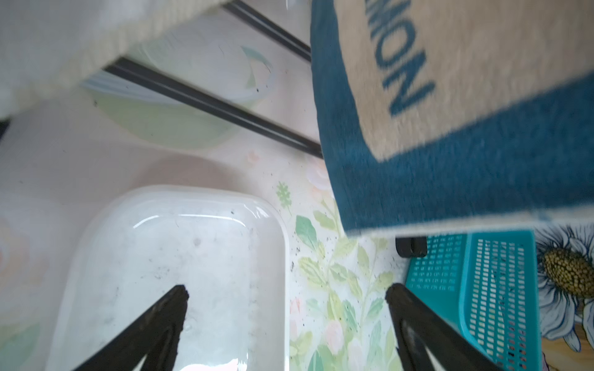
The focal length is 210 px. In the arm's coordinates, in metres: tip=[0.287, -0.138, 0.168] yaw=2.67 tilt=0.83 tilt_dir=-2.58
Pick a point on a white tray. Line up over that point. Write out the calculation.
White tray: at (203, 238)
Where the gripper would land: (219, 256)
Offset right in the picture ~ -0.018 m
Offset up in the picture ~ 0.019 m
Picture right, in the arm's axes = (cos(yaw), sin(yaw)) = (cos(2.67), sin(2.67)) = (-0.891, 0.454)
Picture up, in the arm's axes = (-sin(yaw), cos(yaw)) = (-0.454, -0.891)
Move = offset right * picture right + offset up * picture up = -0.018 * (-0.891, 0.454) + 0.019 * (-0.454, -0.891) = (0.007, -0.025) m
Goal = tip + move = (0.287, -0.138) + (0.007, -0.025) = (0.294, -0.163) m
Length of the move = sqrt(0.007**2 + (-0.025)**2) = 0.026 m
Lined up before moving (within 0.02 m)? 0.026 >= 0.02, so no
